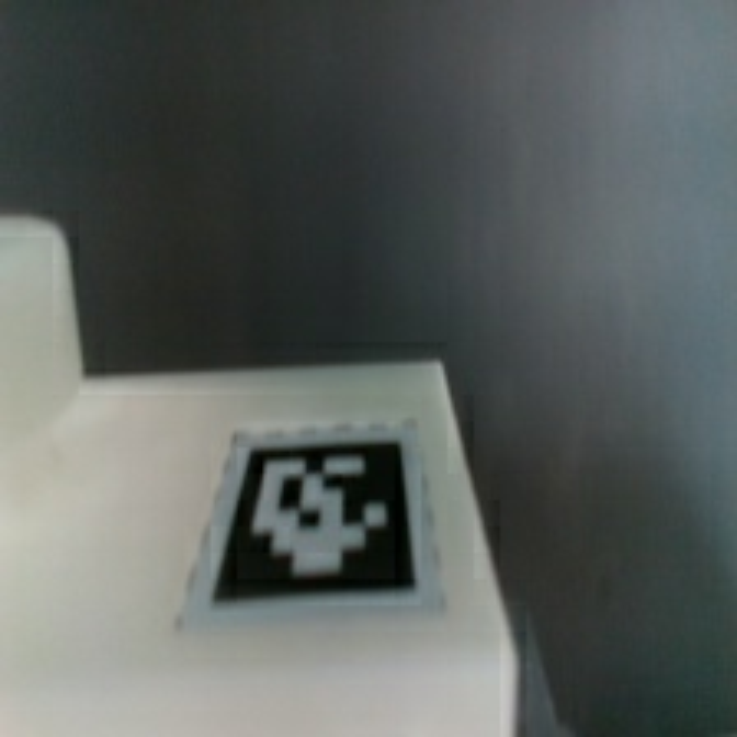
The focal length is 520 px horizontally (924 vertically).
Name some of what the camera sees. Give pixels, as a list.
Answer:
- held box [231, 560]

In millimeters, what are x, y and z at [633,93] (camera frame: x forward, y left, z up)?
(147, -73, 43)

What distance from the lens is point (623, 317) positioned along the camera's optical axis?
0.521 feet

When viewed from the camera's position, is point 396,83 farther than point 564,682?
No

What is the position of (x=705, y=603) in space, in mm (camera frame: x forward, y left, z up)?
(181, -115, -47)

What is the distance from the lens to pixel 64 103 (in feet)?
0.436

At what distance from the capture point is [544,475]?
0.543 feet

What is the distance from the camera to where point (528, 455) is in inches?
6.45

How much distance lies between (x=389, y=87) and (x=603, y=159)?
63mm

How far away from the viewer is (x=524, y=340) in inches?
6.18

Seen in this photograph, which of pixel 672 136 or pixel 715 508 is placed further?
pixel 715 508

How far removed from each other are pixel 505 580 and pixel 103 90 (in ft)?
0.468

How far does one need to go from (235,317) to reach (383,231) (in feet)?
0.144

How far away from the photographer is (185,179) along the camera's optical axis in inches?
5.47

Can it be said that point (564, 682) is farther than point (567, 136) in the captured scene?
Yes

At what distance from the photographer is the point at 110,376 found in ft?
0.478

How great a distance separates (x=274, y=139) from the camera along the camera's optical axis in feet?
0.458
